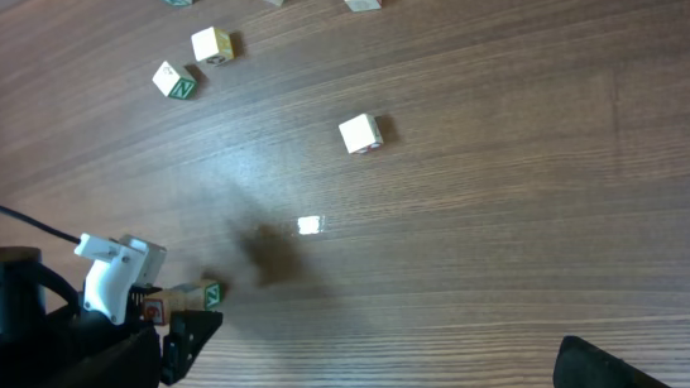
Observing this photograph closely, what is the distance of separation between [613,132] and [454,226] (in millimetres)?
163

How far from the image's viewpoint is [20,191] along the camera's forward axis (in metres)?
0.624

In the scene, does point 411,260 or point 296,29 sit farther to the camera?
point 296,29

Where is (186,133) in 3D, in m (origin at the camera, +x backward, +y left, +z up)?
(-0.514, 0.195, 0.075)

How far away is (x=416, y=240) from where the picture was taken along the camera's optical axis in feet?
1.373

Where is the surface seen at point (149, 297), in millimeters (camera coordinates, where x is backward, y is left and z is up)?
(-416, 197, -105)

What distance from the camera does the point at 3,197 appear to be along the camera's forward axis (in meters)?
0.639

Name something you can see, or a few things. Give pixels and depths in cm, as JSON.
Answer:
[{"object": "tower", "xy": [180, 293], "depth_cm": 44.6}, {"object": "lone cube", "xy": [360, 133], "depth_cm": 40.5}]

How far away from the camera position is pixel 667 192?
1.118 ft

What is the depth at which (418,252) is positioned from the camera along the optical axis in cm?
41.8

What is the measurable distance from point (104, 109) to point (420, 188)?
438mm

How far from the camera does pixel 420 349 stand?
0.421 meters

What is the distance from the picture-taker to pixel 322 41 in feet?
1.465

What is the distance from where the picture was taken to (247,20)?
1.568 feet

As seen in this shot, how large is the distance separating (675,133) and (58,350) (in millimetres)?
537

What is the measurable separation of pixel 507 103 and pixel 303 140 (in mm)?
214

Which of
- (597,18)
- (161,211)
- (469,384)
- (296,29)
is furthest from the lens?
(161,211)

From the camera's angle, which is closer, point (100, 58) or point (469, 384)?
point (469, 384)
